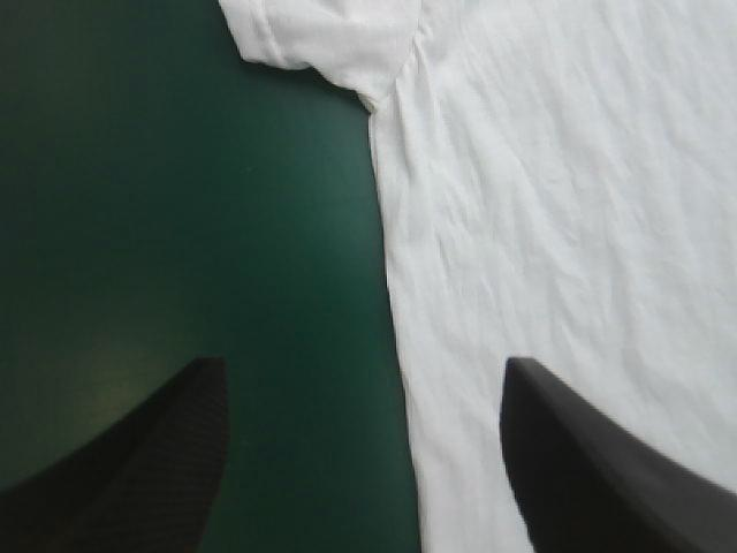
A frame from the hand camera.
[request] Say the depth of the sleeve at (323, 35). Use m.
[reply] 0.265 m.
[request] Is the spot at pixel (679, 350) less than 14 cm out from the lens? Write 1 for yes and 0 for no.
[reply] 0
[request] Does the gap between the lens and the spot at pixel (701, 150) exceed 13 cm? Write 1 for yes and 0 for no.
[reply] 1
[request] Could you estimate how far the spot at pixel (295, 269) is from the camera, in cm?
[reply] 27.5 cm.
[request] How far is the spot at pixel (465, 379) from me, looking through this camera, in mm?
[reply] 264 mm.
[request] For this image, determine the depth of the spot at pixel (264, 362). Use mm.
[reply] 273 mm.
